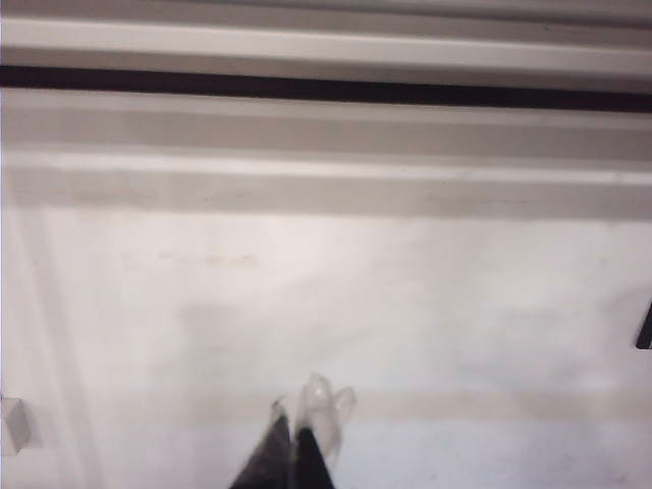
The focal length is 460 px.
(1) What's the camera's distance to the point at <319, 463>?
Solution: roughly 82 millimetres
